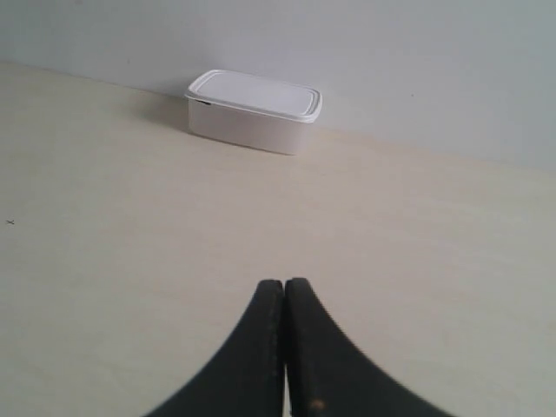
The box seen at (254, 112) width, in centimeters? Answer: approximately 17.4 cm
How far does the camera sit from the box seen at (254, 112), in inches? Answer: approximately 22.8 in
